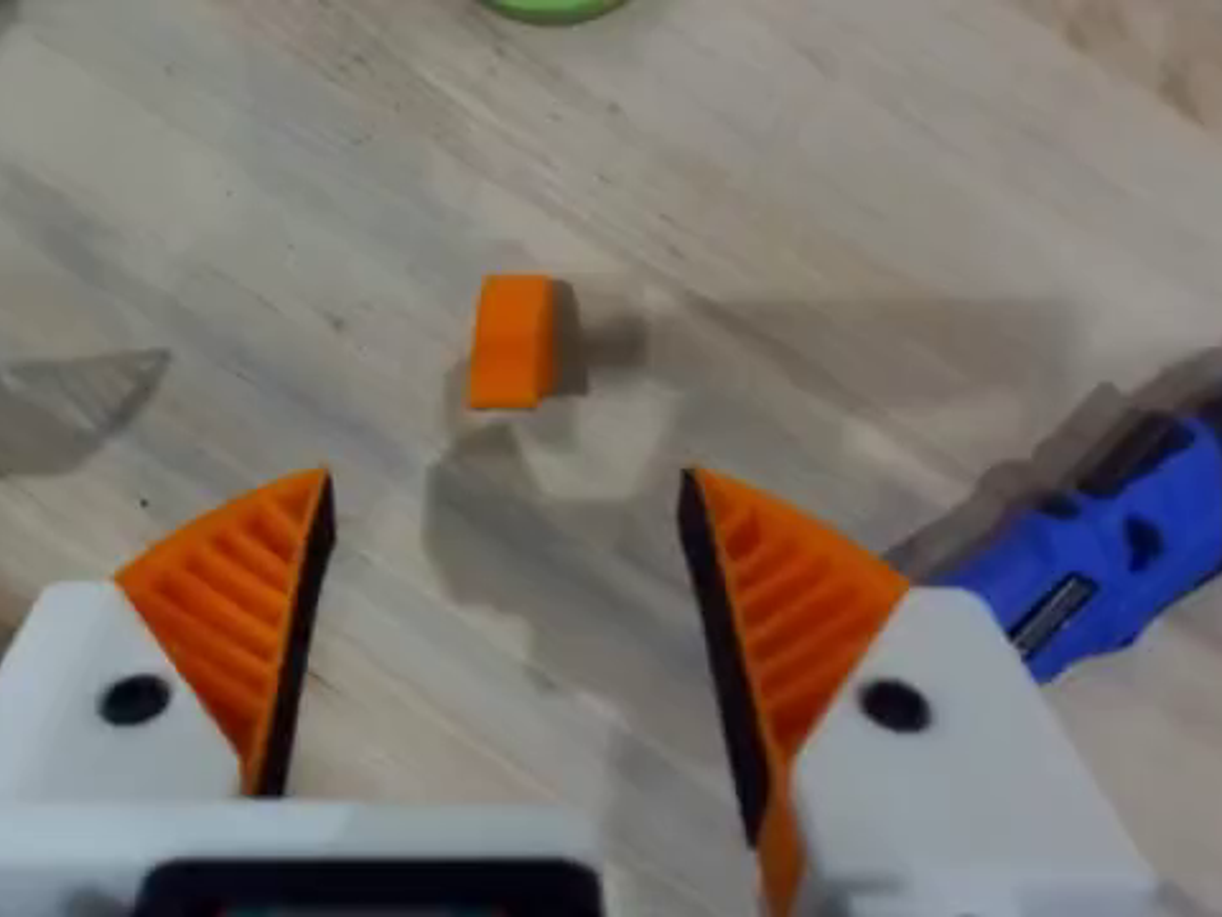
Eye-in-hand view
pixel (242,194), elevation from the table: 0 mm
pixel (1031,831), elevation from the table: 242 mm
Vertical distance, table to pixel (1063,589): 42 mm
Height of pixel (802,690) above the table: 217 mm
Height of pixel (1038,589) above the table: 41 mm
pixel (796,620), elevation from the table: 204 mm
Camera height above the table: 345 mm
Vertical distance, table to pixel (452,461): 0 mm
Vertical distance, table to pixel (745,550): 183 mm
